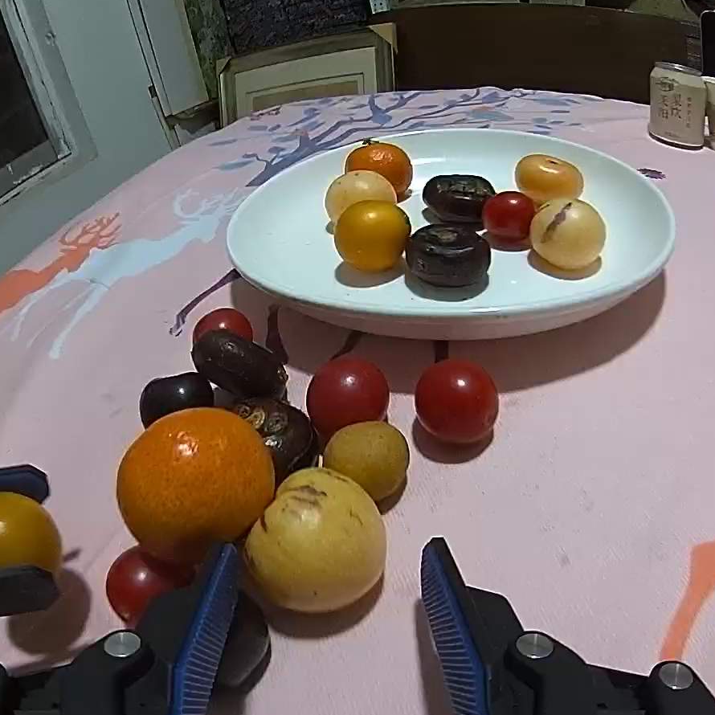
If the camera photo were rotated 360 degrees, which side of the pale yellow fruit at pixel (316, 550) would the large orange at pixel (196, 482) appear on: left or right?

left

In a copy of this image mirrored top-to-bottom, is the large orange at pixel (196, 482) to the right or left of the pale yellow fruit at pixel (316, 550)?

left

